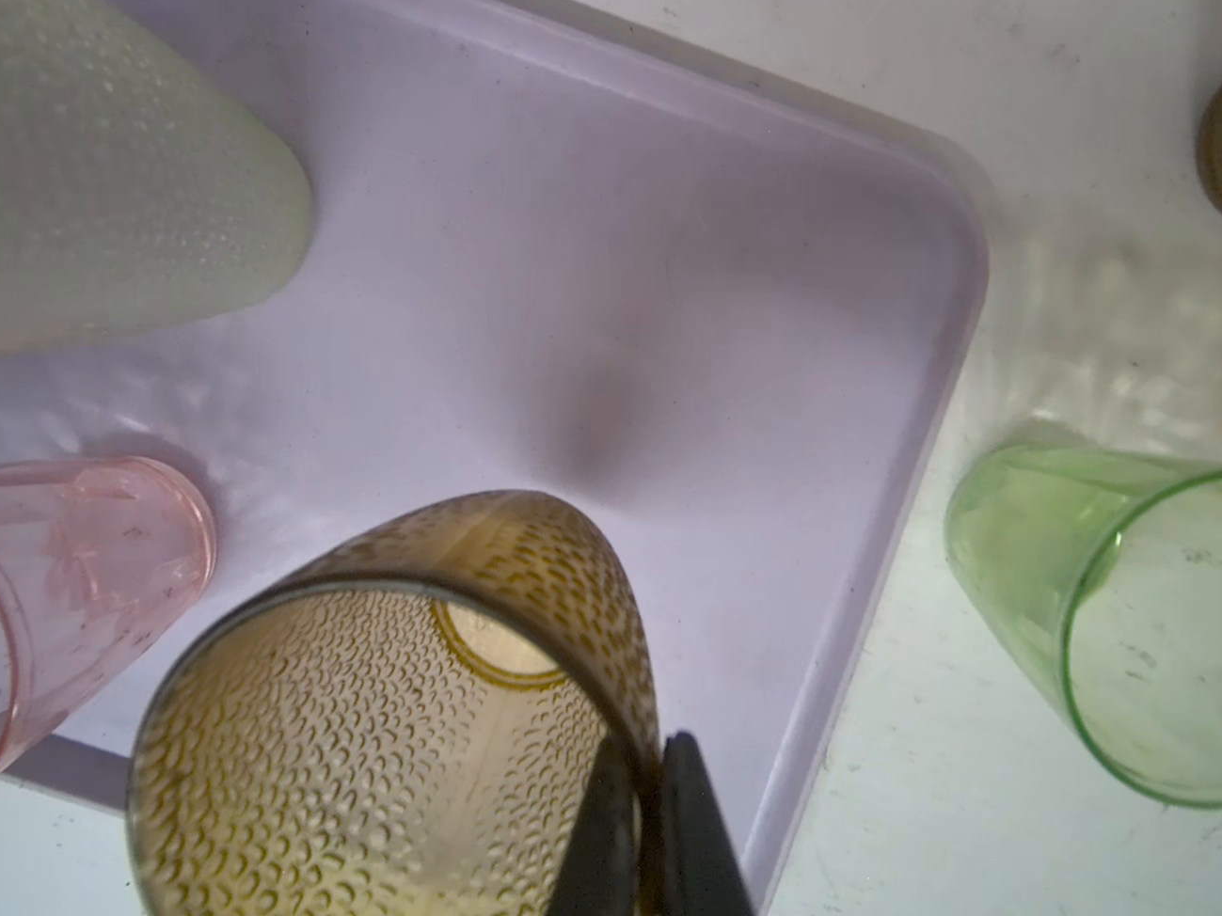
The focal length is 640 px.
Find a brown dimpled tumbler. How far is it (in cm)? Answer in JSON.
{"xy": [378, 723], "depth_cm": 12.8}
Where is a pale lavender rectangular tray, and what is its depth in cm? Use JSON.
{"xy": [635, 292], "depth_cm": 20.1}
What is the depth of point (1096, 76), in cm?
19.7
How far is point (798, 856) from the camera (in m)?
0.227
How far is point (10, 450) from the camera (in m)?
0.210
